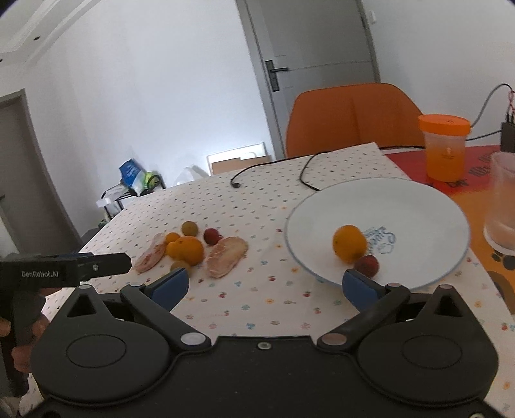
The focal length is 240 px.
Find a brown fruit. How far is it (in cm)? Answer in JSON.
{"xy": [367, 264], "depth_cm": 18.9}
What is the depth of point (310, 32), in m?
1.261
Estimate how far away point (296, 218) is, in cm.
27.3
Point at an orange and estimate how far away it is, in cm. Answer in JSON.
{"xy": [349, 243], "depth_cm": 21.5}
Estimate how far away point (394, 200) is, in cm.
27.9
